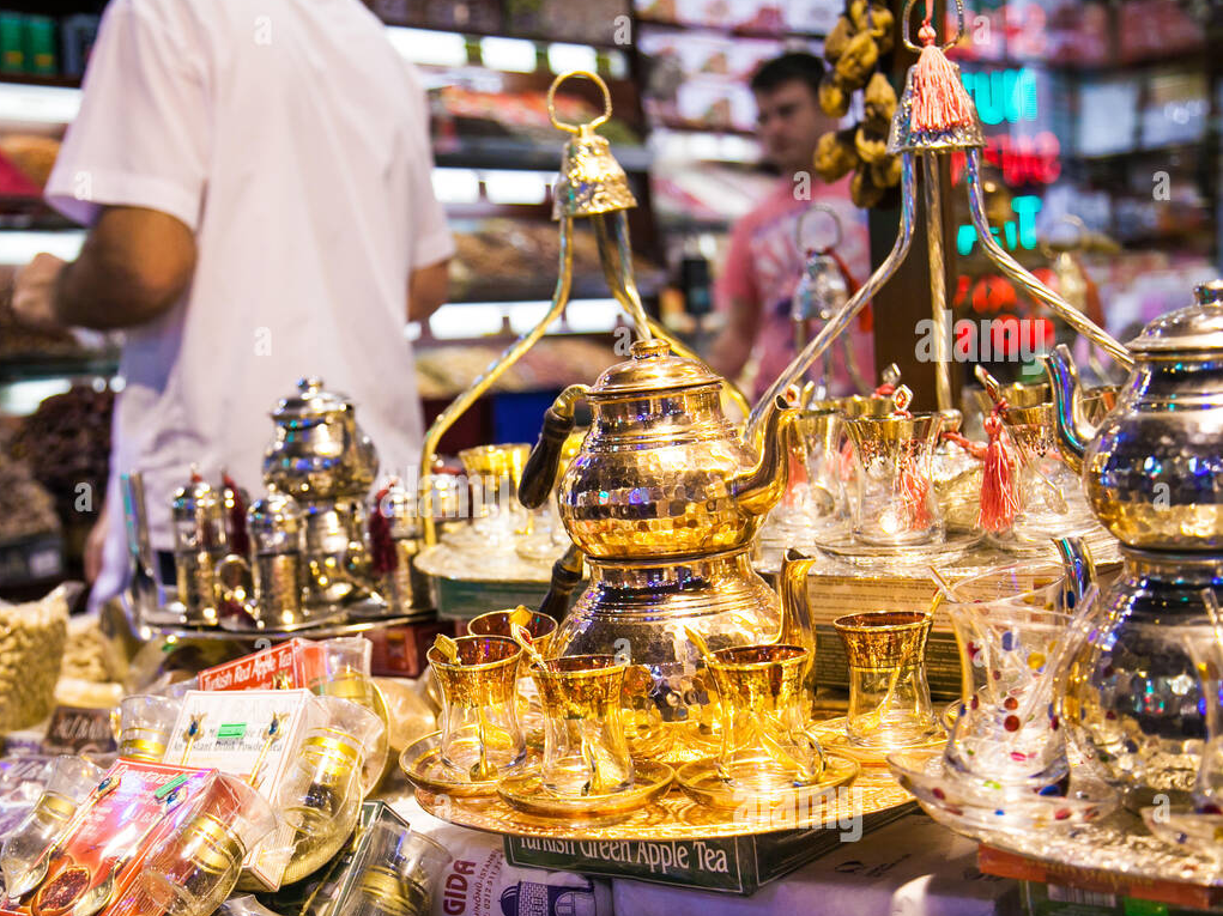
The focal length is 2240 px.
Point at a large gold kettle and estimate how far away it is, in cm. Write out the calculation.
Location: (667, 525)
Edges: (636, 347), (686, 754)
Size in pixels = sqrt((686 - 636)**2 + (754 - 347)**2) = 410 px
Actual size ~ 27.9 cm
Distance from the camera = focal length * actual size / size in pixels = 2240 * 27.9 / 410 = 152.4 cm
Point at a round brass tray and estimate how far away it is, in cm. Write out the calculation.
Location: (678, 812)
Edges: (430, 812), (912, 804)
Size in pixels = sqrt((912 - 430)**2 + (812 - 804)**2) = 482 px
Actual size ~ 29.8 cm
Distance from the camera = focal length * actual size / size in pixels = 2240 * 29.8 / 482 = 138.5 cm
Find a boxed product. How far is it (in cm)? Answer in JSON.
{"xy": [106, 863], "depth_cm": 148.2}
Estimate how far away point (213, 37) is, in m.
2.423
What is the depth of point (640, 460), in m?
1.506
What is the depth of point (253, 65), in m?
2.458
